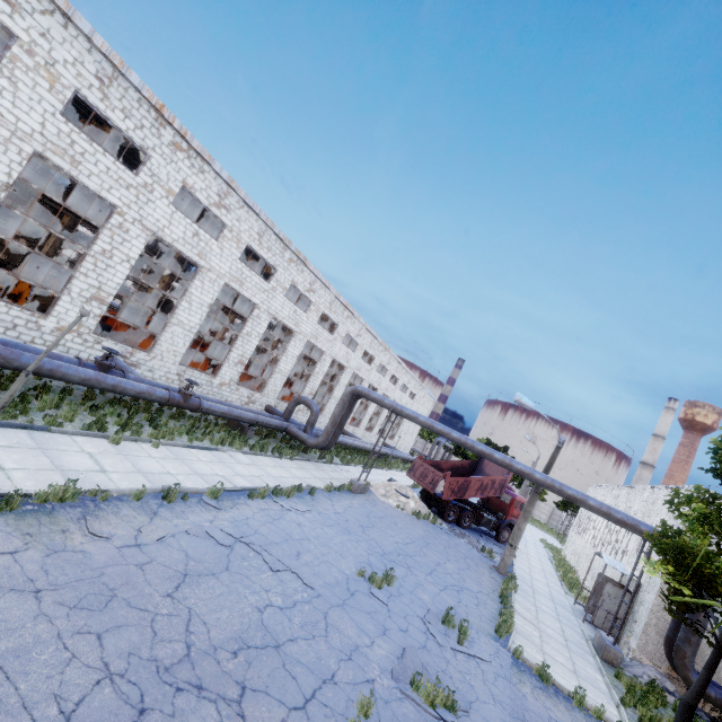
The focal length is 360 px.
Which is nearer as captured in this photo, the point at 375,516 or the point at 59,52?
the point at 59,52

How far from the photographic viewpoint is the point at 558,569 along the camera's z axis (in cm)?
2711

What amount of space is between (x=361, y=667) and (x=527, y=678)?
5.74 meters

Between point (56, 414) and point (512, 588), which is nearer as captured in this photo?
point (56, 414)

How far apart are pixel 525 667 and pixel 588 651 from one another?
241 inches

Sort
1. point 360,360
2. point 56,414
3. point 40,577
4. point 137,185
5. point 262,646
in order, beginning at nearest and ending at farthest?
1. point 40,577
2. point 262,646
3. point 56,414
4. point 137,185
5. point 360,360

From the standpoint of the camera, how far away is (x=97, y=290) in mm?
15047

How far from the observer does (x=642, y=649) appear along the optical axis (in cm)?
1496

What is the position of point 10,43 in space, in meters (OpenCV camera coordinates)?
(-10.57, -9.58, 10.89)

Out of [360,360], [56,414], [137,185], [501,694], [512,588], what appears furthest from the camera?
[360,360]

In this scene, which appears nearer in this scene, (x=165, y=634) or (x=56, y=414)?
(x=165, y=634)

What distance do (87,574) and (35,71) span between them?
15030 mm

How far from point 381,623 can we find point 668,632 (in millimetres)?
13495

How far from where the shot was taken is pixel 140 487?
878cm

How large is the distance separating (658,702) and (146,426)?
19.7 meters

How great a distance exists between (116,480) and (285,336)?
1904cm

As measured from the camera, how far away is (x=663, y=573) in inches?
432

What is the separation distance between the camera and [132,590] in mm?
5887

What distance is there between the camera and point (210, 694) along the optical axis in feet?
16.0

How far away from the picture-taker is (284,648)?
20.7 feet

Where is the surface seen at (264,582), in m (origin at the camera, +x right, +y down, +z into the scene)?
(-2.10, 4.82, 7.85)

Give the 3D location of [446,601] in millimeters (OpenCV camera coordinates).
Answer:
(2750, 7777, 11656)

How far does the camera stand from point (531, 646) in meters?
11.6
